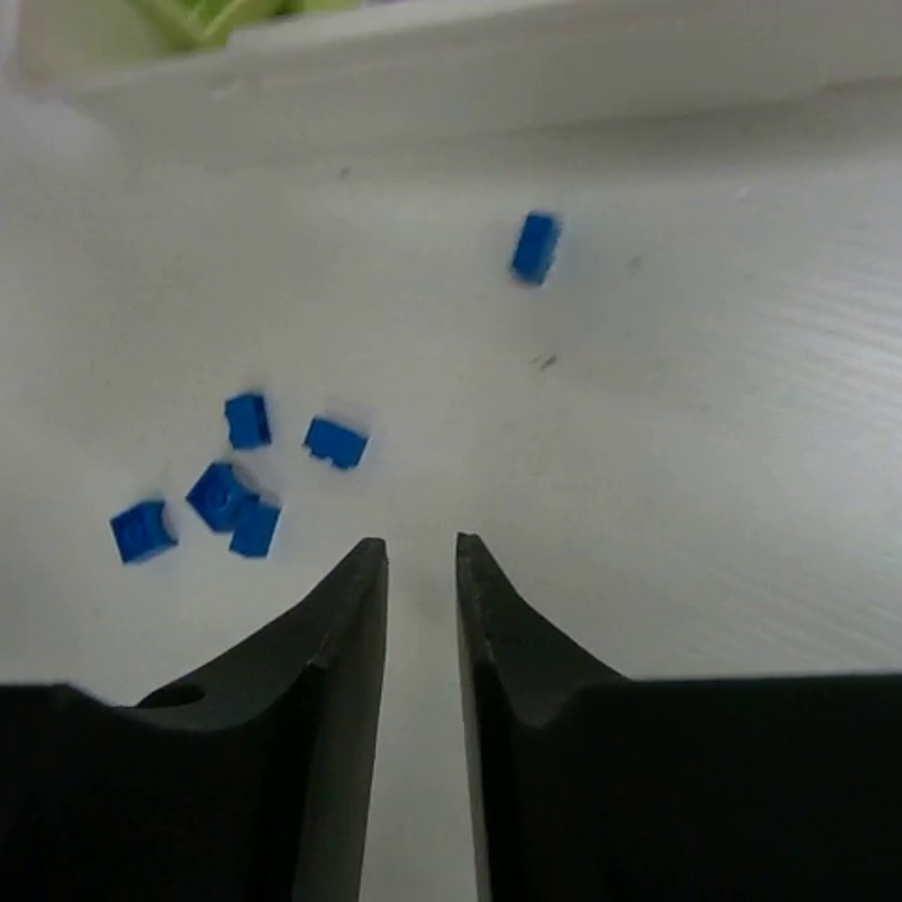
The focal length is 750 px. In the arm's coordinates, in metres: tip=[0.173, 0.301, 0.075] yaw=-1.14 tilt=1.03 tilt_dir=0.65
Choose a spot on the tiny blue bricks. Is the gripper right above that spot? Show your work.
Tiny blue bricks: pixel (233, 504)
Going straight down, the gripper lands at: (500, 549)
Gap right in the picture ≈ -0.081 m
Gap up in the picture ≈ 0.014 m
Picture right, in the arm's axes = (cos(yaw), sin(yaw)) = (cos(-1.14), sin(-1.14)) = (0.418, -0.909)
Picture up, in the arm's axes = (-sin(yaw), cos(yaw)) = (0.909, 0.418)
Move = gap right · picture right + gap up · picture up = -0.081 · (0.418, -0.909) + 0.014 · (0.909, 0.418) = (-0.021, 0.079) m
New position = tip + move = (0.173, 0.301) + (-0.021, 0.079) = (0.152, 0.380) m
Distance to move = √((-0.021)² + 0.079²) = 0.082 m
Lined up (within 0.02 m)? 0.082 ≥ 0.02, so no
